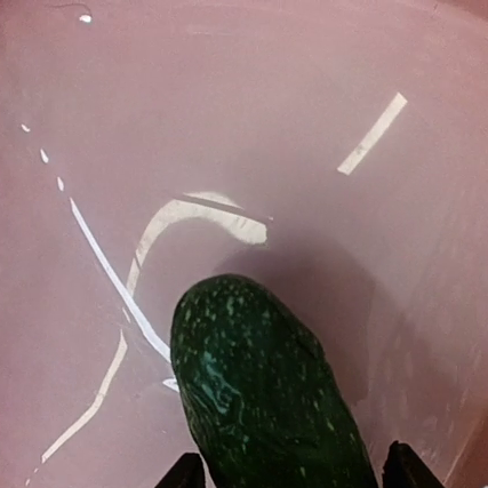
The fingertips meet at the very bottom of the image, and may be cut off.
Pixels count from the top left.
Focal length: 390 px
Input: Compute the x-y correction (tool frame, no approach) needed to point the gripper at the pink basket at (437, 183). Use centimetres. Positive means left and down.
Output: -3.8, -6.6
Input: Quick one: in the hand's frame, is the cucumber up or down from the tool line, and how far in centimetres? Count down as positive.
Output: -2.8
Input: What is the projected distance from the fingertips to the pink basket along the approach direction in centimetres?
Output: 3.4
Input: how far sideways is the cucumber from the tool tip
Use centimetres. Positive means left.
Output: 0.4
